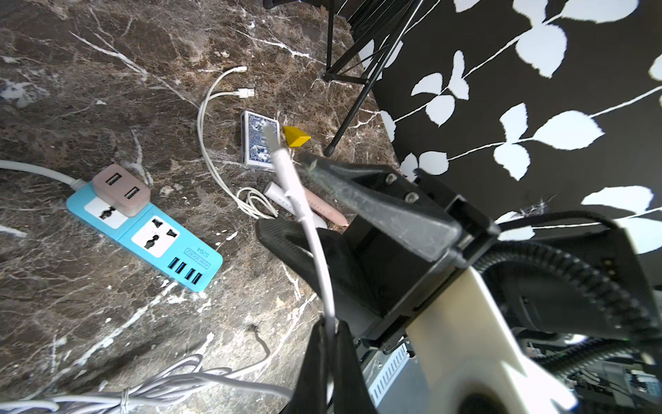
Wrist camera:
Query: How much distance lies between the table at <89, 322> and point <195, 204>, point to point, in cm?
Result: 15.5
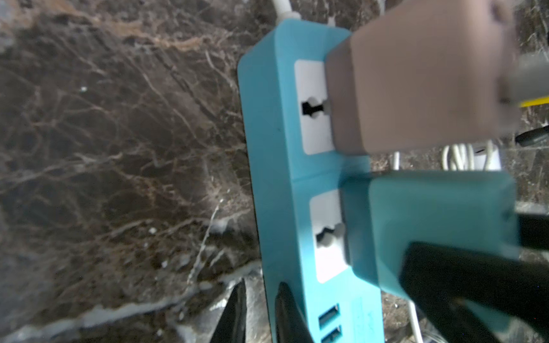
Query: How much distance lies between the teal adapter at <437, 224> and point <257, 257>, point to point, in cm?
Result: 7.5
